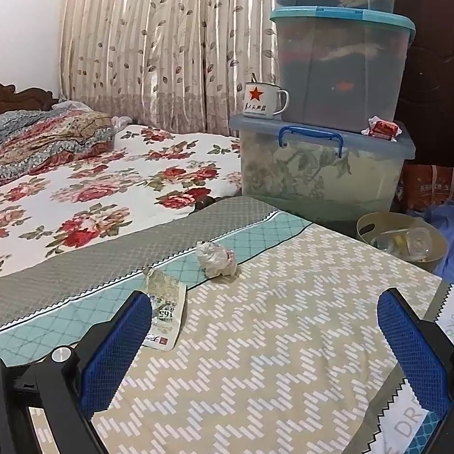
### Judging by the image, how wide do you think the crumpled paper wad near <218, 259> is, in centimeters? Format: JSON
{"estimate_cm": 5.4}

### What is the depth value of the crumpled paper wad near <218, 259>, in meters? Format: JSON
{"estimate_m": 0.387}

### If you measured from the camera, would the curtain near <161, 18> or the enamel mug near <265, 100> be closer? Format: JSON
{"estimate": "enamel mug"}

